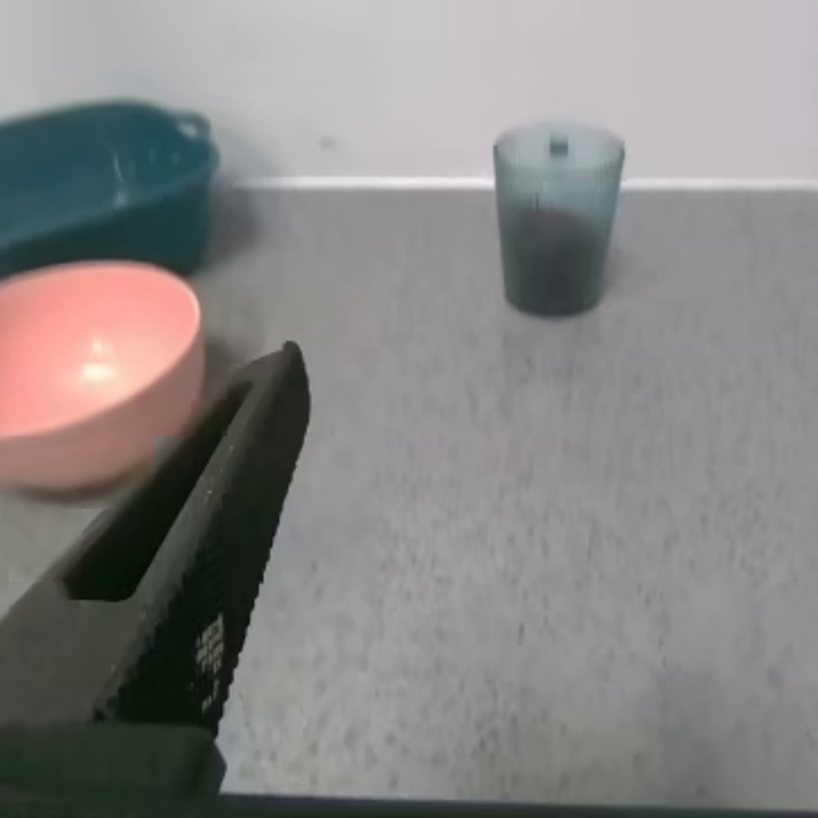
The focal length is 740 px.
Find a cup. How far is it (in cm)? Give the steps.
Location: (557, 219)
Endpoints: (558, 123), (558, 316)
Span in pixels = 316 - 123 = 193 px
Real span ~ 13.3 cm
Depth = focal length * real span / span in pixels = 740 * 13.3 / 193 = 51.0 cm
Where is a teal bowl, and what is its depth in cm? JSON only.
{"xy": [46, 192], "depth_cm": 59.7}
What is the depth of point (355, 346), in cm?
49.5
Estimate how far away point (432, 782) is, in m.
0.28
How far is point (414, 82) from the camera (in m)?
0.62
